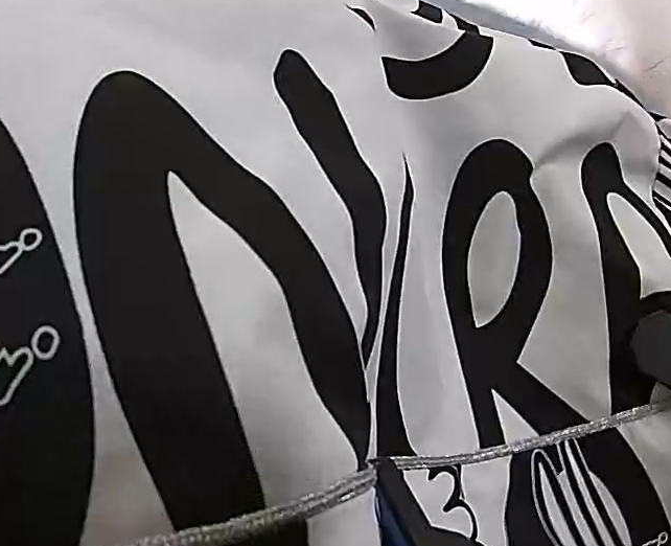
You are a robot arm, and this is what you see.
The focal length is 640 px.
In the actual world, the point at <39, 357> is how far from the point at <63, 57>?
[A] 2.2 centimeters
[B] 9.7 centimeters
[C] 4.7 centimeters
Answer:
C
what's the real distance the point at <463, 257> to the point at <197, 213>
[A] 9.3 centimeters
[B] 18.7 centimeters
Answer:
A
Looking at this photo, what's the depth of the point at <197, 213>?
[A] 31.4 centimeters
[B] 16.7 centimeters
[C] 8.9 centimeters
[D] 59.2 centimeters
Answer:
C
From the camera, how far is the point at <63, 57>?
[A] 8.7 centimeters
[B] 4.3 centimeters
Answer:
A
